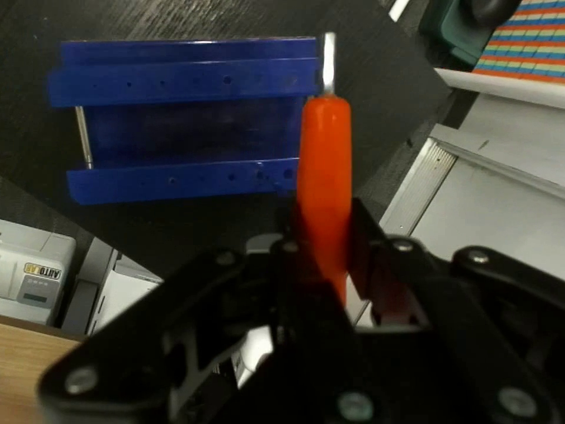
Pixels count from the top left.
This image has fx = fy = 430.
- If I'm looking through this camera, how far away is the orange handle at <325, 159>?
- ~15.1 centimetres
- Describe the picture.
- A black robotic gripper holds a tool with an orange handle above a dark surface with a blue frame-like object on it, with white equipment around the edges.
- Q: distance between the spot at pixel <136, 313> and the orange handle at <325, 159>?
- ~8.4 centimetres
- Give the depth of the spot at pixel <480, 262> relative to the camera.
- ~12.1 centimetres
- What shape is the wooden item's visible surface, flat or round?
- Flat
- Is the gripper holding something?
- Yes, it is.
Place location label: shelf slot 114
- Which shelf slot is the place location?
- Slot 114
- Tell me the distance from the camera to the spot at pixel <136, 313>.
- ~9.4 centimetres
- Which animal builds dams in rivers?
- Beavers build dams in rivers and streams.
